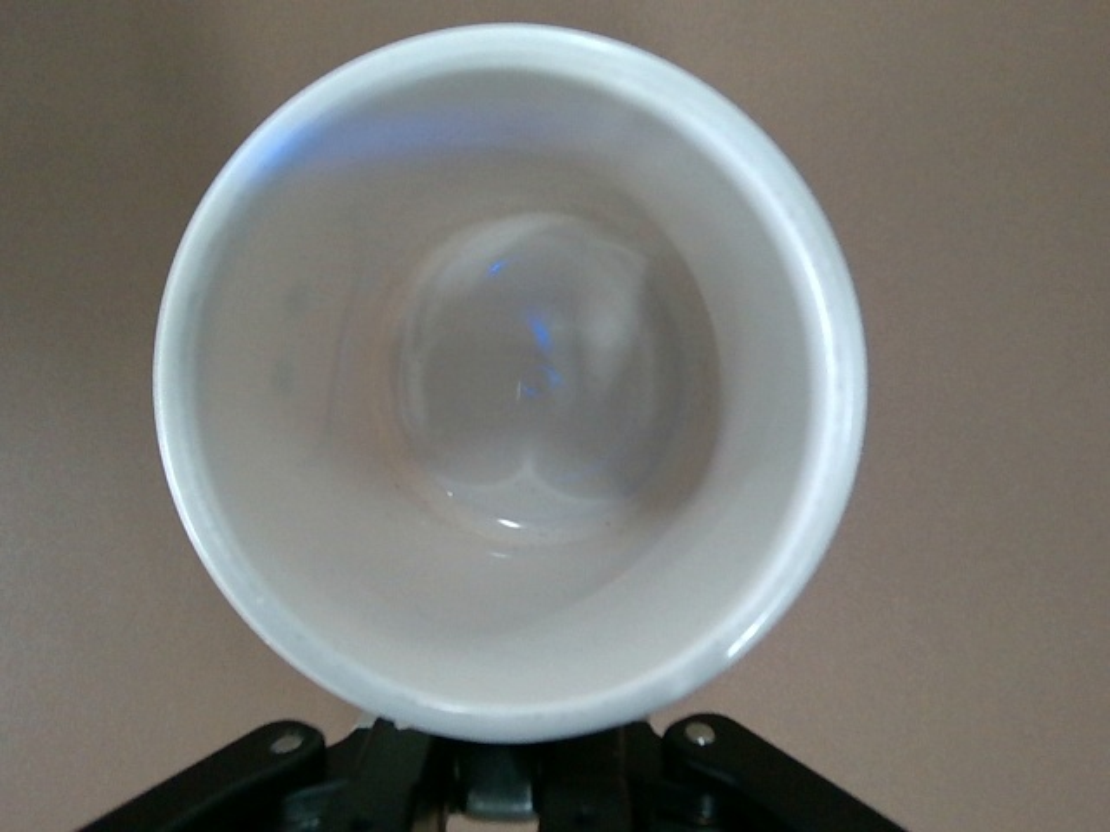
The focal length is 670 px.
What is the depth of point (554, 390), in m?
0.169
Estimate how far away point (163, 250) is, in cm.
17.6
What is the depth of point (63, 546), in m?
0.184
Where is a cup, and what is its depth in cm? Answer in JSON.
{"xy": [510, 382], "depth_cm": 16.9}
